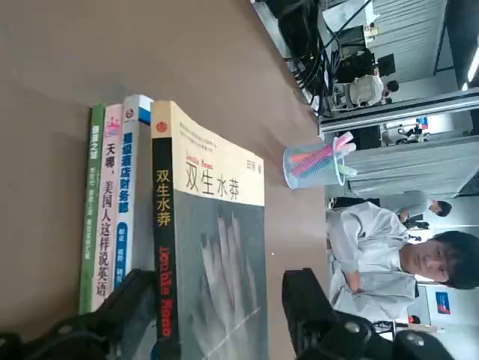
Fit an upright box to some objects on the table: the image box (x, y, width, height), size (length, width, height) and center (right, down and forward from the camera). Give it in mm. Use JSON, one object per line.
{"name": "pink book", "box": [91, 104, 32, 207], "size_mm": [125, 5, 28], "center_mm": [-89, 15, 183]}

